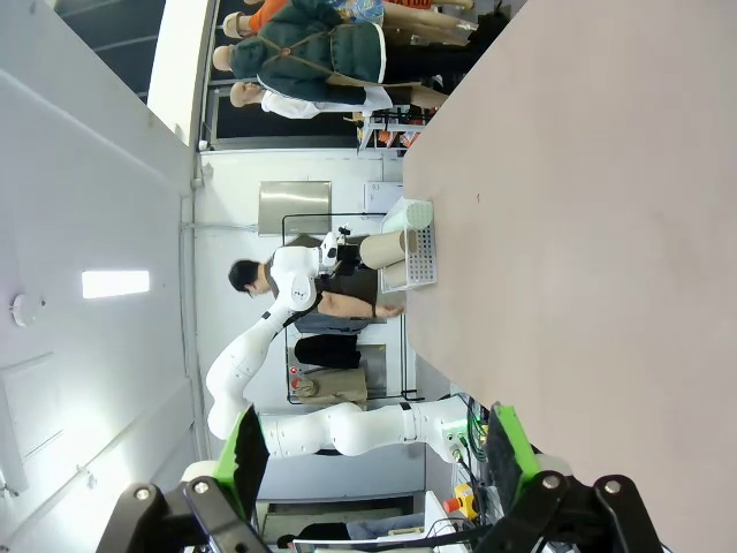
the surface at (499, 312) range from camera (metres): 0.62
measured distance the surface at (640, 325) to the surface at (356, 142) (metres): 4.39
the surface at (55, 400)/the surface at (209, 229) farther from lens: surface at (209, 229)
true distance the surface at (167, 62) to the surface at (329, 188) (metres): 2.22
the surface at (356, 142) z distance from camera (metres): 4.35
lens-to-surface at (640, 325) distance (metres): 0.32
range the surface at (209, 229) to the surface at (499, 312) (metres): 4.10
the surface at (329, 188) range from camera (metres): 4.35
